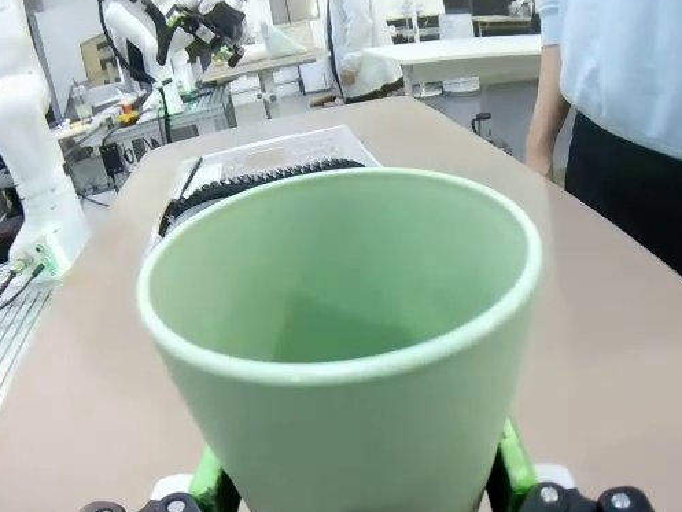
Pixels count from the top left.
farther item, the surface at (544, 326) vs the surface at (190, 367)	The surface at (544, 326).
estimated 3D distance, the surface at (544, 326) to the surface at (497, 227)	248 millimetres.
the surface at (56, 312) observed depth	461 millimetres.
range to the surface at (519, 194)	523 millimetres.
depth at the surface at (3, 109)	673 millimetres.
